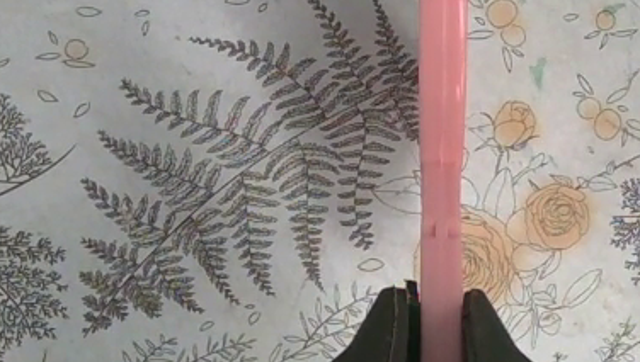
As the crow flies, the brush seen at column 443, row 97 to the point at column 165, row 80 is 16 cm.
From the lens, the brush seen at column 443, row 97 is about 14 cm away.
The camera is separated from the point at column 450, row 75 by 14 cm.
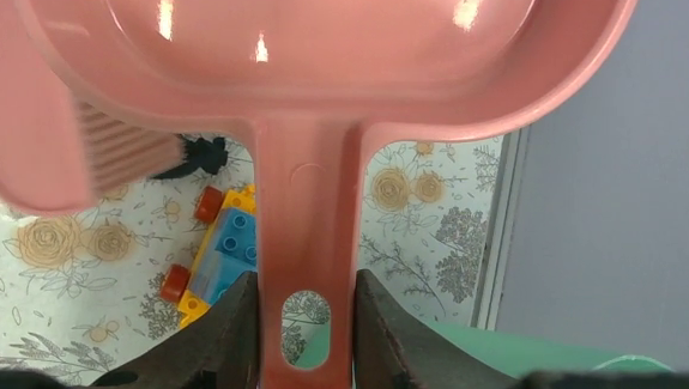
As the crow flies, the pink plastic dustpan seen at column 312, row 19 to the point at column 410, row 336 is 9 cm.
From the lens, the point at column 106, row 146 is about 27 cm away.
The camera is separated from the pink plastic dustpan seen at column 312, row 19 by 14 cm.
